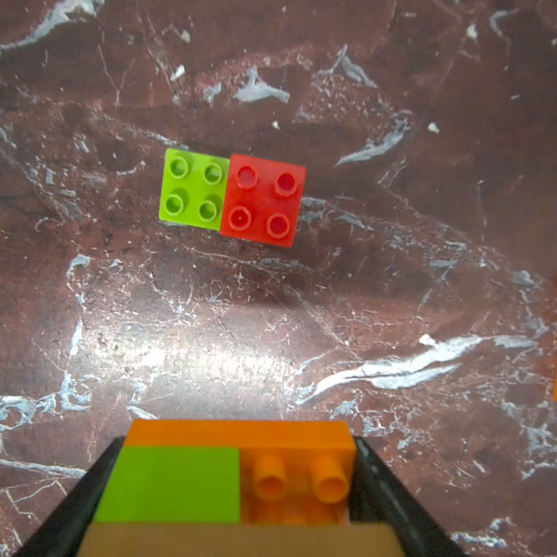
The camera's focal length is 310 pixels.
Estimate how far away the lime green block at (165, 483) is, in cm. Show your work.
Actual size ≈ 3.1 cm
Edges: (108, 483), (239, 484)
Size in the image = √((239 − 108)² + (484 − 483)²) = 131 px
Depth = focal length × actual size / size in the image = 310 × 3.1 / 131 = 7.3 cm
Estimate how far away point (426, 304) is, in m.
0.166
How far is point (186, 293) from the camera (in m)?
0.170
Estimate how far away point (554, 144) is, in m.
0.149
